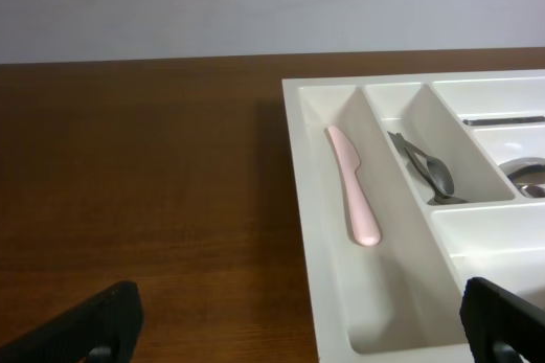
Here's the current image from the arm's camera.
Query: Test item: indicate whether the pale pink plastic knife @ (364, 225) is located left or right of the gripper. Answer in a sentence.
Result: Relative to my fingers, the pale pink plastic knife is on my right.
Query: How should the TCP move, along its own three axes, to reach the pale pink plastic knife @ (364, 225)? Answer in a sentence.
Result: The hand-frame displacement from the fingertips to the pale pink plastic knife @ (364, 225) is 5.3 cm right, 9.8 cm down and 18.1 cm forward.
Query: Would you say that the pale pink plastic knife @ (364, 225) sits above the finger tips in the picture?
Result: Yes.
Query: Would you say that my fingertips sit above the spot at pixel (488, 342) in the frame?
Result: Yes.
